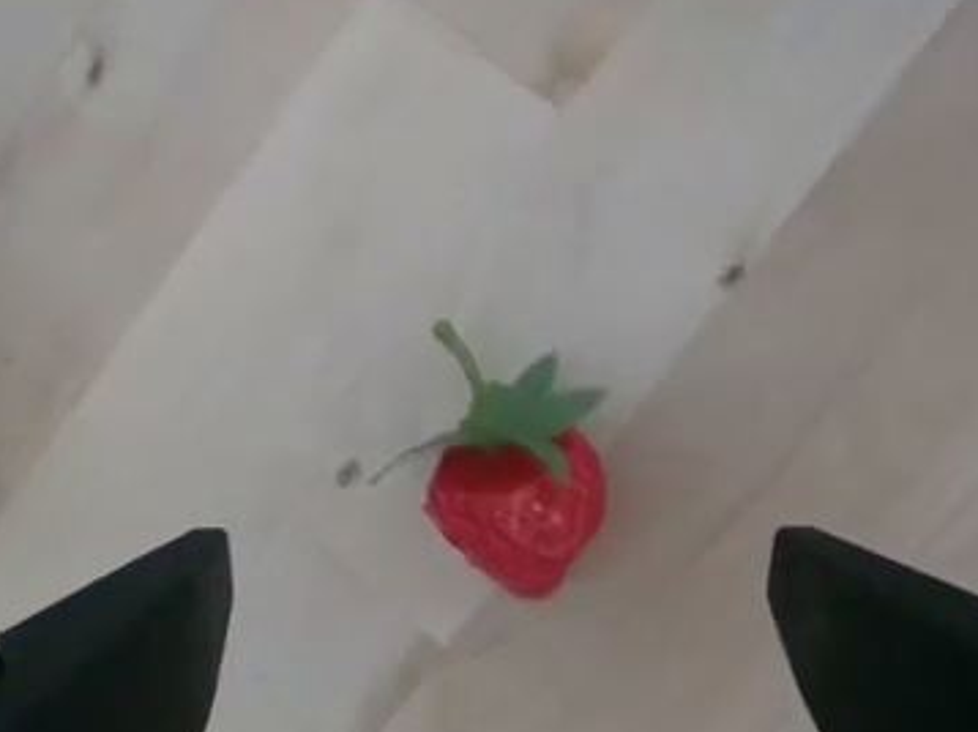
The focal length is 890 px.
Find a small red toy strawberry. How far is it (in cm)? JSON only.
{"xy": [520, 490], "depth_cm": 15.0}
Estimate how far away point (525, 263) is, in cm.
17.4
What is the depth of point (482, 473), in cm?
15.3
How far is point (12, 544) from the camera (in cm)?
19.3
